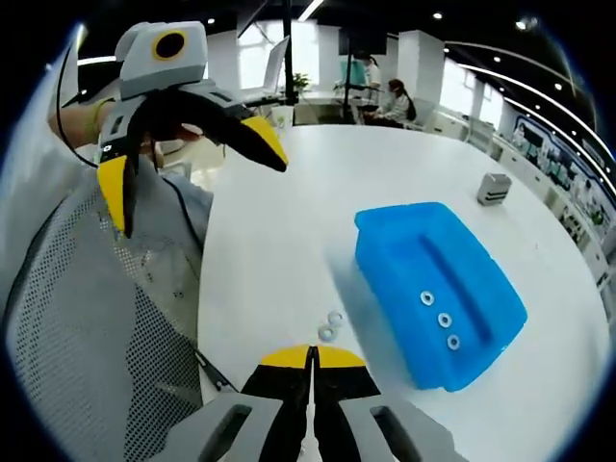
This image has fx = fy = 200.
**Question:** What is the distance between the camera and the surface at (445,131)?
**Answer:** Approx. 2.260 m

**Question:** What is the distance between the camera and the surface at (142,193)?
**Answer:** Approx. 0.160 m

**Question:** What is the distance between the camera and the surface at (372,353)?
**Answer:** Approx. 0.142 m

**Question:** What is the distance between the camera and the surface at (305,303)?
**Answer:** Approx. 0.175 m

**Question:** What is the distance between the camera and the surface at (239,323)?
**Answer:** Approx. 0.160 m

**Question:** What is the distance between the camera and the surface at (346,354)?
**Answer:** Approx. 0.089 m

